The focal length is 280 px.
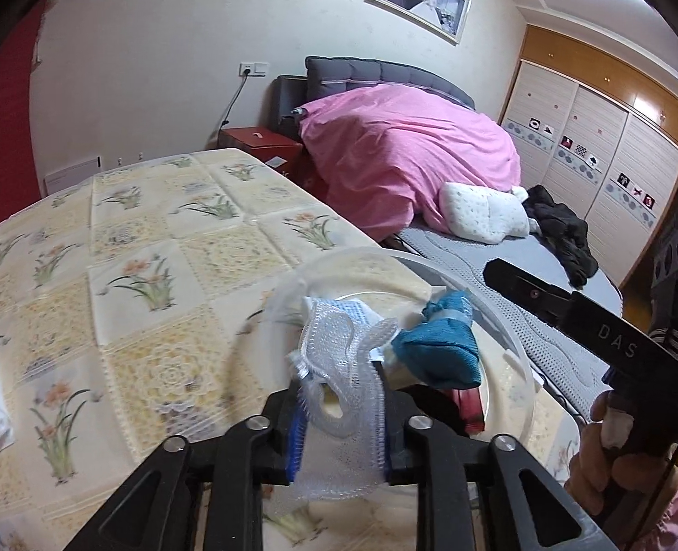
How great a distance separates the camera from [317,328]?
12.9 cm

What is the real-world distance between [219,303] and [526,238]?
1632 millimetres

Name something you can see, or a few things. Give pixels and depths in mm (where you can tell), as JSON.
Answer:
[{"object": "pink duvet", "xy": [408, 156], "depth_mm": 957}, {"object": "clear plastic basin", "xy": [514, 342]}, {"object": "table", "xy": [156, 248], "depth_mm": 248}, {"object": "blue cloth pouch", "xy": [436, 354], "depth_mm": 171}, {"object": "red packet", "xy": [472, 406], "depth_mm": 183}, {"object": "white mesh pouch", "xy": [340, 354]}]

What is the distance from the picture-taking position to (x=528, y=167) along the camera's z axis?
2.601m

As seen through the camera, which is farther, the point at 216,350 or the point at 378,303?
the point at 378,303

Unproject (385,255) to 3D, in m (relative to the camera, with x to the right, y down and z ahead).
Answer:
(0.053, -0.023, 0.321)

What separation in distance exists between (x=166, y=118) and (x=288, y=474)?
5.820 ft

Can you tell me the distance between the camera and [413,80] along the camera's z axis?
164.9 centimetres

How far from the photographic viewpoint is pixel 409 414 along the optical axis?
81mm

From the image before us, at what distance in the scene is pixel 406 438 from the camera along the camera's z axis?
0.235ft

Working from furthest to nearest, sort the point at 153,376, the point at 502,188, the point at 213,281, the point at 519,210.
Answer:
the point at 502,188, the point at 519,210, the point at 213,281, the point at 153,376

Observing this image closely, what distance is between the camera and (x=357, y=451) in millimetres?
85

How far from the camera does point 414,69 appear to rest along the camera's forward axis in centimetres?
163.3

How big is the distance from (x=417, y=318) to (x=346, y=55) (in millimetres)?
1974

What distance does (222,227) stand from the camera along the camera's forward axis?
29.9 cm

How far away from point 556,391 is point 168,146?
6.884 feet

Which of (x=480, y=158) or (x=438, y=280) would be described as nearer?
(x=438, y=280)

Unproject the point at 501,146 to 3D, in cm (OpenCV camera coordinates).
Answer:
(109.8, -90.6, 156.8)
